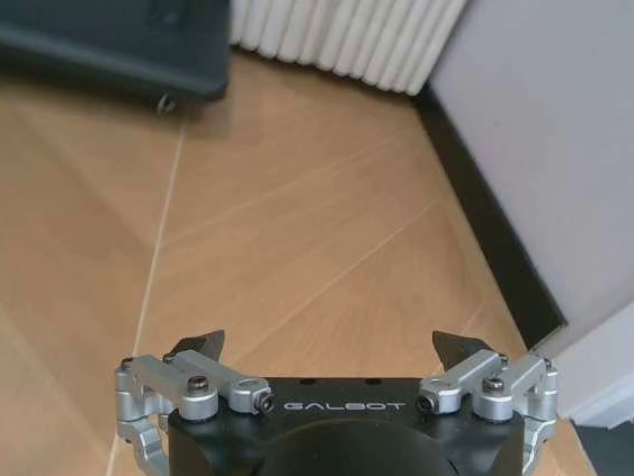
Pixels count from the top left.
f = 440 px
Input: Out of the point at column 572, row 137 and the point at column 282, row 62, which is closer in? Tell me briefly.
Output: Should be the point at column 572, row 137.
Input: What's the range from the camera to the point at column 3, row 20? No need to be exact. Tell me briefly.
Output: The depth is 0.45 metres.
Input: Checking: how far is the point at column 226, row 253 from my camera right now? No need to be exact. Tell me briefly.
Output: It's about 0.47 metres away.
